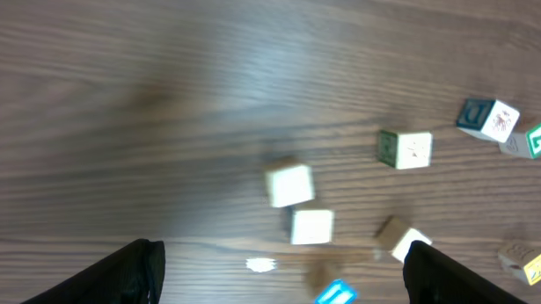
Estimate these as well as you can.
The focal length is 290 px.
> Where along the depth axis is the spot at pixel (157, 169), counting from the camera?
226 mm
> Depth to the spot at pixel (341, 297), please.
253 mm
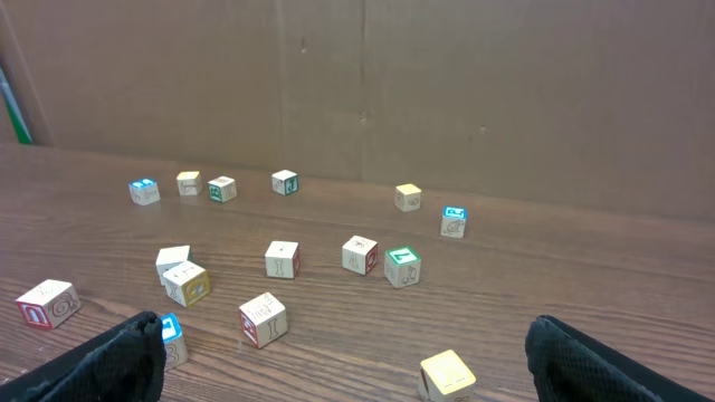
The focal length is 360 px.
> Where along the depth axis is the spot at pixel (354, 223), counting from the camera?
512 mm
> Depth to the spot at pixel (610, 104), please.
494 mm
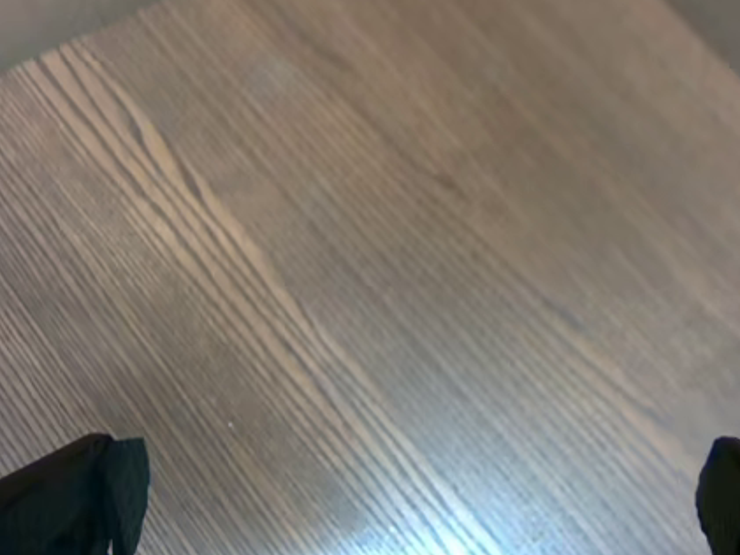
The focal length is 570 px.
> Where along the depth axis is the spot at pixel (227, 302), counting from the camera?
308 mm
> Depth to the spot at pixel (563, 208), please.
362 mm
